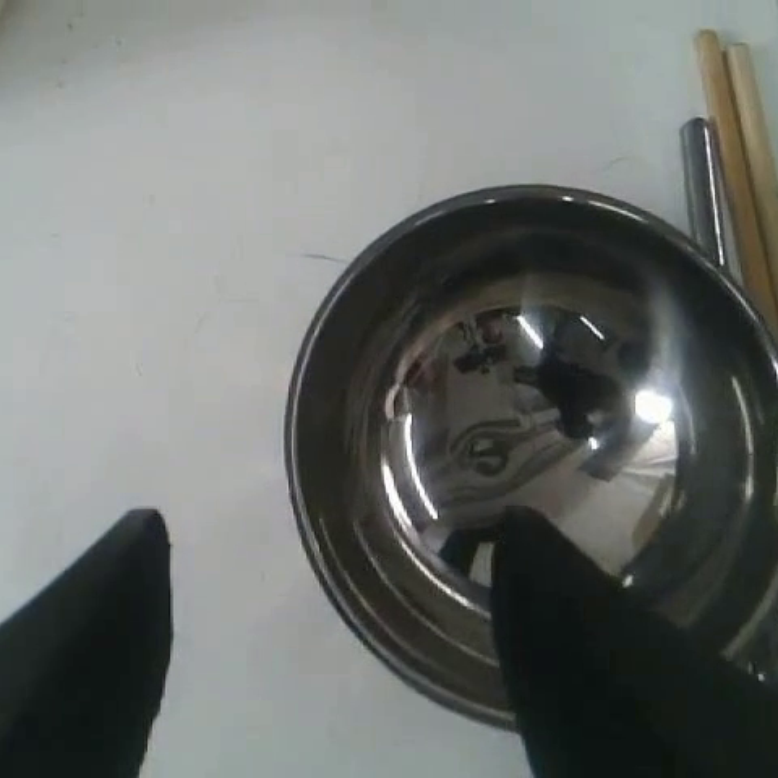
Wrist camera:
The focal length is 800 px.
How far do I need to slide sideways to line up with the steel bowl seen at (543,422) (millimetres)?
right: 52 mm

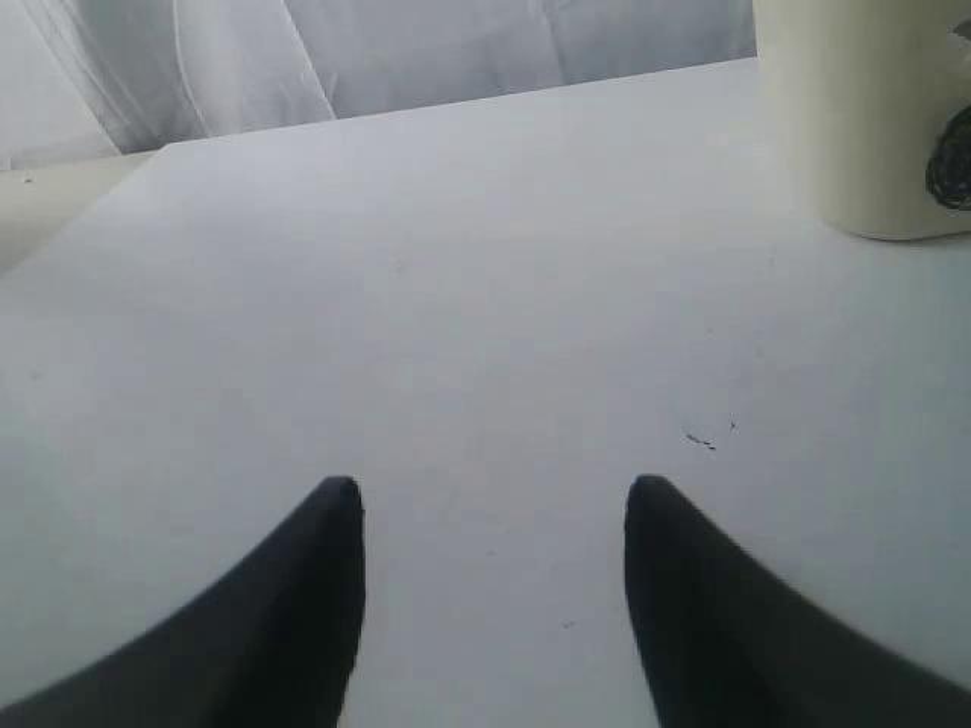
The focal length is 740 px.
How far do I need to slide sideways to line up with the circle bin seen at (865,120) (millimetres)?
right: 180 mm

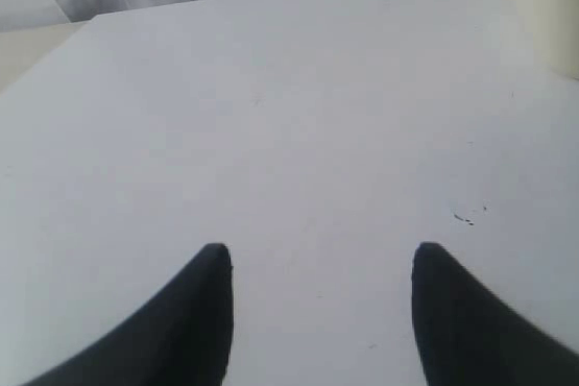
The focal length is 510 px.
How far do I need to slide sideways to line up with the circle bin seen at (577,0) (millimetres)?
right: 179 mm

